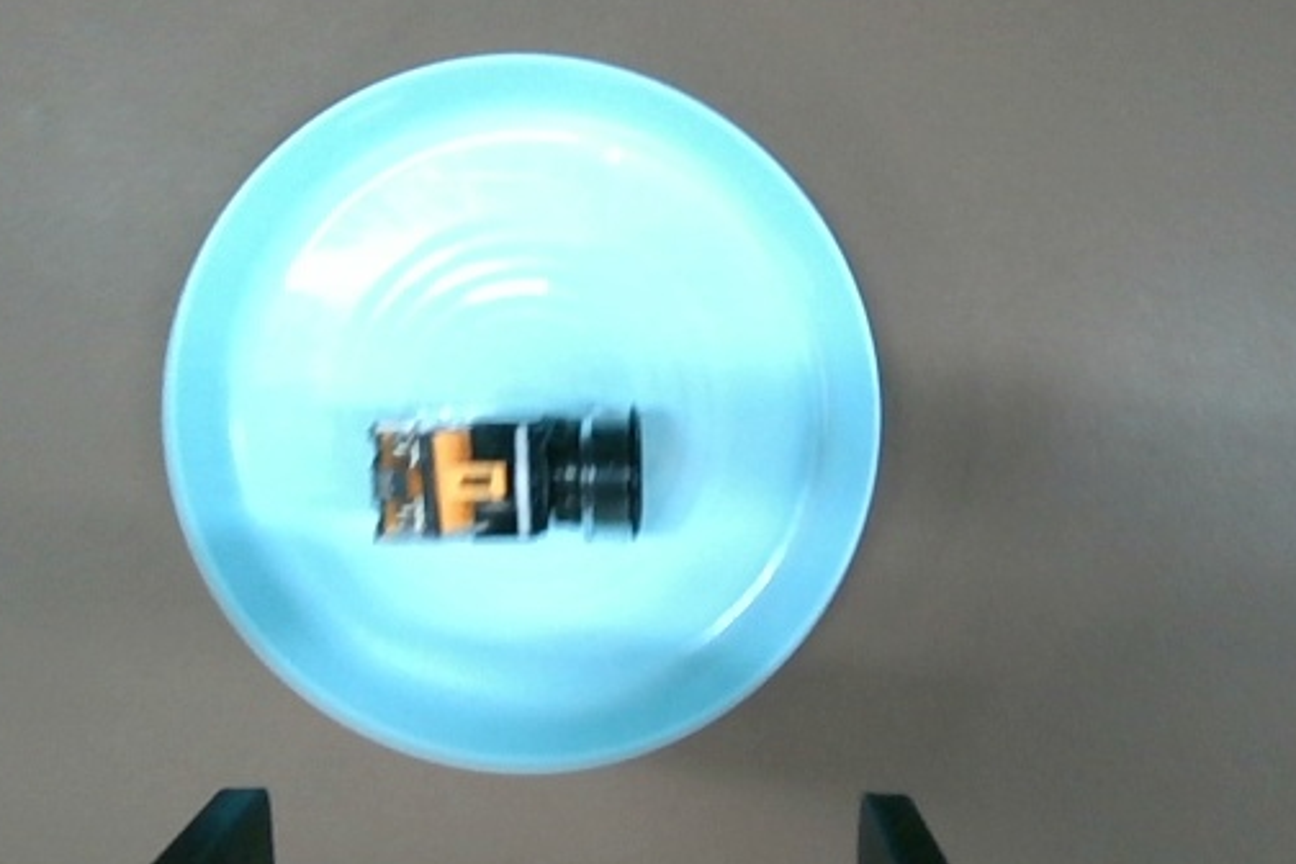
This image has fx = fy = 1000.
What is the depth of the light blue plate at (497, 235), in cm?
26.2
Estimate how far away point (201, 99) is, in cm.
26.6
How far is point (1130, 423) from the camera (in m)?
0.274
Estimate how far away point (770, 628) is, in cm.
26.9
